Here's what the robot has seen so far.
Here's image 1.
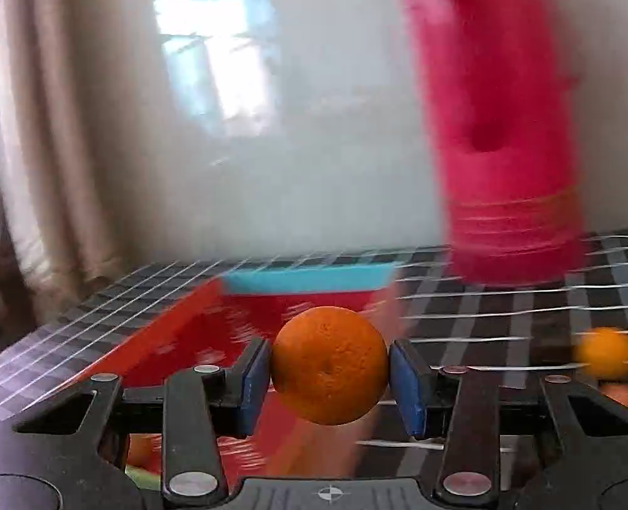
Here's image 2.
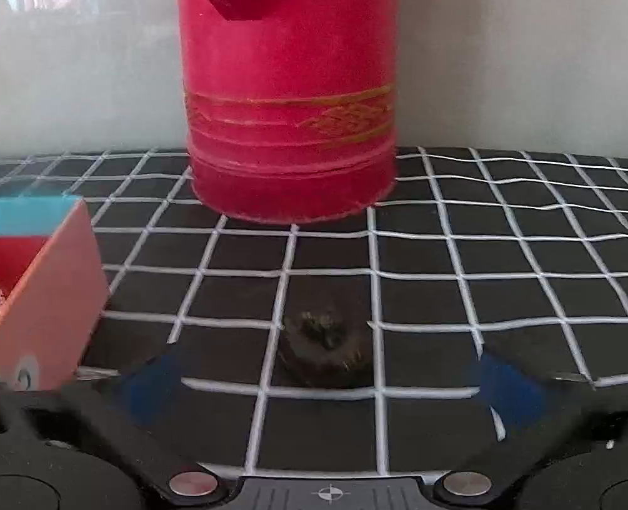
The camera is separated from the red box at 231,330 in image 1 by 410 millimeters.
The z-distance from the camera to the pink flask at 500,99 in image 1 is 335 millimeters.
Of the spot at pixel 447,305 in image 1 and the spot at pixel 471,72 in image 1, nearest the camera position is the spot at pixel 471,72 in image 1.
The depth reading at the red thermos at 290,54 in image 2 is 227 millimeters.
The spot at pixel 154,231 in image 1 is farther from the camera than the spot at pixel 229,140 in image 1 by 119 millimeters.
